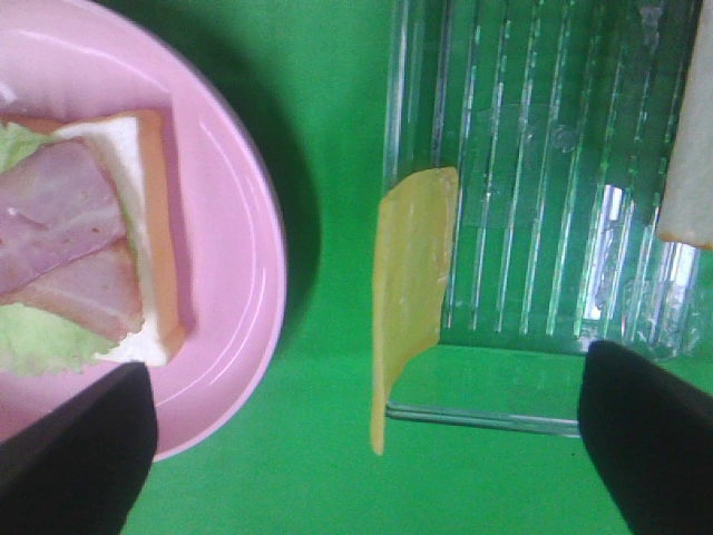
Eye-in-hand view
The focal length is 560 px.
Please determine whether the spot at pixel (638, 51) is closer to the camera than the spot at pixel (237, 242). Yes.
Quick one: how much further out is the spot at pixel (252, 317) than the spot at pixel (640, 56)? 3.8 centimeters.
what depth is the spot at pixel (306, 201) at 24.4 centimeters.
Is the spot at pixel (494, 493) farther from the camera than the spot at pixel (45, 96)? Yes.
